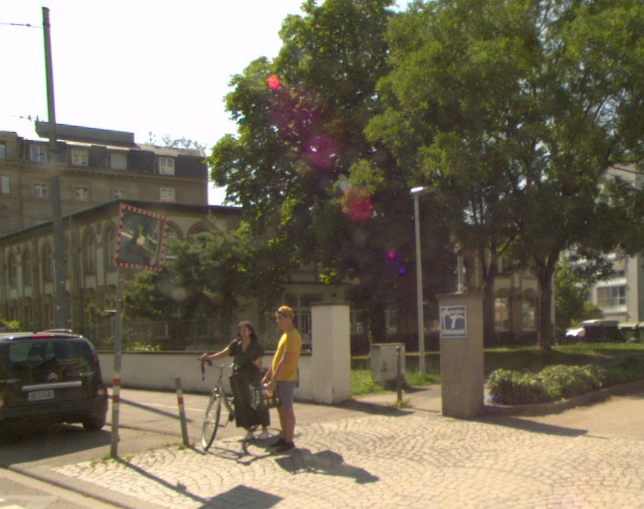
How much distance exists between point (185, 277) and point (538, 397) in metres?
18.6

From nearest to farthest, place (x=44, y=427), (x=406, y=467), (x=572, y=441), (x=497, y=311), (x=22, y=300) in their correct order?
(x=406, y=467) → (x=572, y=441) → (x=44, y=427) → (x=497, y=311) → (x=22, y=300)

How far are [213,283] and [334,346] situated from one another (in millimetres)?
14150

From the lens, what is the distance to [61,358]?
31.0ft

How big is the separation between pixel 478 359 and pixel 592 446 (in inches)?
92.5

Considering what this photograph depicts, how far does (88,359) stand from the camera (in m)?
9.61

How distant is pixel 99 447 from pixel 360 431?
3.87 metres

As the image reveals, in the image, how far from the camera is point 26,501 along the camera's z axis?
6.70m

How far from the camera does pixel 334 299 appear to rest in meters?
30.5

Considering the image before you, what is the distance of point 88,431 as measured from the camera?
9.86m

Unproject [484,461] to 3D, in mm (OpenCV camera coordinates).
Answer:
(1953, 2458, 6291)

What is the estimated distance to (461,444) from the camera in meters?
7.17

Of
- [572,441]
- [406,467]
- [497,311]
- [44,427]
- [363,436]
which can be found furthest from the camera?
[497,311]

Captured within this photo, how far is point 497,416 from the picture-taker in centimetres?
821

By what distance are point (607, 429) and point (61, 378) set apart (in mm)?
8069

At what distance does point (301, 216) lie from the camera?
23317 mm

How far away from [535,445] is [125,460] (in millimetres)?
5472

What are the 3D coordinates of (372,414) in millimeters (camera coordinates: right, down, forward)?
(933, 2830, 9842)

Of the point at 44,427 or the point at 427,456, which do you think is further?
the point at 44,427

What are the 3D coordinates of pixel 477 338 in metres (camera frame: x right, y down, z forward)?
(2.46, 1.28, 8.47)

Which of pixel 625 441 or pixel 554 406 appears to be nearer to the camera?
pixel 625 441

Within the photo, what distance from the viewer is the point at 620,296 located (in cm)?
5788

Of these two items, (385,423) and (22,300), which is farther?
(22,300)
